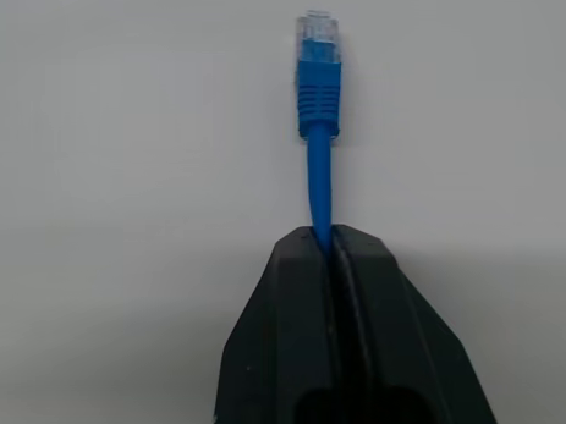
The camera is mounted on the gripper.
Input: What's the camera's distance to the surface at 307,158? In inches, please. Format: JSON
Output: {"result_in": 4.4}
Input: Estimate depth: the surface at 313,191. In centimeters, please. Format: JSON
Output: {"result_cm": 10.7}
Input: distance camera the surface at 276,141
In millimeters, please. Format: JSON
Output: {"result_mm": 120}
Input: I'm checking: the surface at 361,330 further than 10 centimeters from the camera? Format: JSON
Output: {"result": false}
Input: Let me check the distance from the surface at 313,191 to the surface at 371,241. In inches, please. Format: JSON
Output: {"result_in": 1.0}
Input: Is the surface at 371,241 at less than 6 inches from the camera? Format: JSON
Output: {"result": true}
